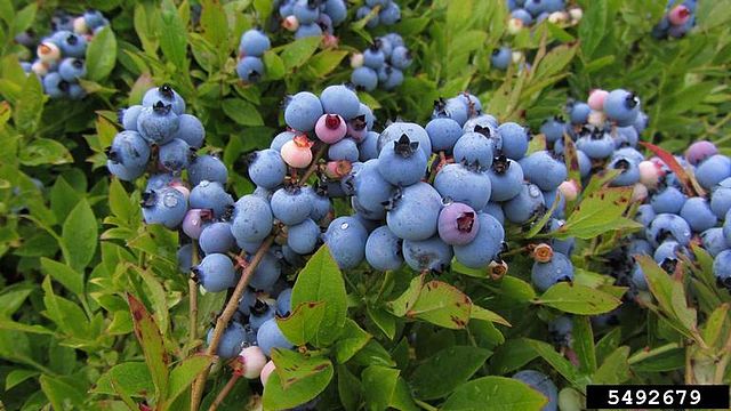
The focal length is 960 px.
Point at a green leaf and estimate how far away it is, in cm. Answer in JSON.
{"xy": [151, 345], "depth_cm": 16.8}
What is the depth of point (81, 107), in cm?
27.8
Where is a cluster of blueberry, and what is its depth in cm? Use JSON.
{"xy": [64, 54], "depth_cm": 27.6}
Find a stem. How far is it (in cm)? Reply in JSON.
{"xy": [193, 300], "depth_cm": 18.8}
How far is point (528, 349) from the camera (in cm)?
19.6
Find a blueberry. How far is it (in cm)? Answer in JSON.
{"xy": [415, 212], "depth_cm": 16.5}
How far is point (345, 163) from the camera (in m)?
0.182
